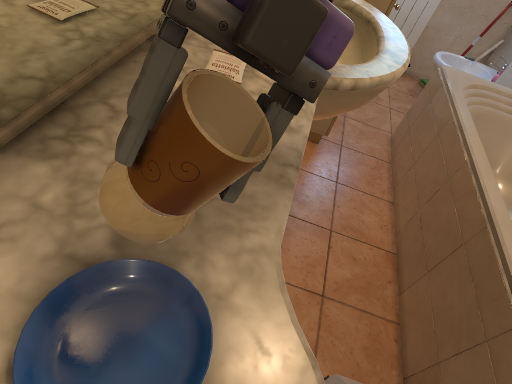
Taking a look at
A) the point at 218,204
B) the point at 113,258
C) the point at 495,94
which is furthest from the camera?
the point at 495,94

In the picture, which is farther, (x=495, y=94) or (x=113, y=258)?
(x=495, y=94)

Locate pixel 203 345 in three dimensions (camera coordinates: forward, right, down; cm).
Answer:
(27.5, -4.3, 12.5)

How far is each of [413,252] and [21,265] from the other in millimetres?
1447

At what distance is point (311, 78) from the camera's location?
0.20m

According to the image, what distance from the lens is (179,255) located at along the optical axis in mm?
343

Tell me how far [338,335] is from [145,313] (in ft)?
3.65

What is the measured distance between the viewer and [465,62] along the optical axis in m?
2.50

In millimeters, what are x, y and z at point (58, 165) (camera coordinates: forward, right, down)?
(381, -224, -30)

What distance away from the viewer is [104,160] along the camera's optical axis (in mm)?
402

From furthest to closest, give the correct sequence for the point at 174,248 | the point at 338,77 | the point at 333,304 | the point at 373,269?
the point at 373,269 → the point at 333,304 → the point at 338,77 → the point at 174,248

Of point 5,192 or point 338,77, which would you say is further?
point 338,77

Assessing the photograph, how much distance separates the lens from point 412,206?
1.59 meters

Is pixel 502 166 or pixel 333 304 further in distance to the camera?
pixel 502 166

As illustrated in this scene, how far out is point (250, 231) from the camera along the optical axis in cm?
38.5

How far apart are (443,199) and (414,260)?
0.907ft

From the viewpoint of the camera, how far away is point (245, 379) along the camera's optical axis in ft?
0.92

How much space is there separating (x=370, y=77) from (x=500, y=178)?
1.54 m

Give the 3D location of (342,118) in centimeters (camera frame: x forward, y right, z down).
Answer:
(227.8, 58.7, -49.9)

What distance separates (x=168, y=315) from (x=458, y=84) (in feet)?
6.34

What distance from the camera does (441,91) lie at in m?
1.73

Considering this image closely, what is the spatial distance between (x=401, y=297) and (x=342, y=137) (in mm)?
1073

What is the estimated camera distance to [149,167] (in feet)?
0.64
